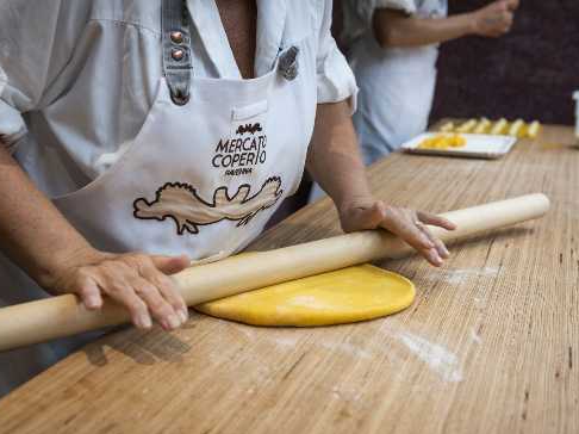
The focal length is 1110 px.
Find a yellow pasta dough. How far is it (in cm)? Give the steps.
Pixel: (319, 298)
Endpoints: (198, 310), (412, 289)
Span in the image = √((412 - 198)² + (310 - 289)²) = 215 px
True span ≈ 27.2 cm
Distance from the camera = focal length × true span / span in the image = 1110 × 27.2 / 215 = 140.4 cm
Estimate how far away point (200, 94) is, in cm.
139.4
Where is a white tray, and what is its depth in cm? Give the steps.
Pixel: (467, 149)
Endpoints: (400, 147), (515, 143)
Span in the image = √((515 - 400)² + (147 - 143)²) = 115 px
True span ≈ 27.7 cm
Distance from the camera = focal length × true span / span in the image = 1110 × 27.7 / 115 = 267.4 cm
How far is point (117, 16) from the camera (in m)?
1.362
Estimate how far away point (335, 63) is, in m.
1.723
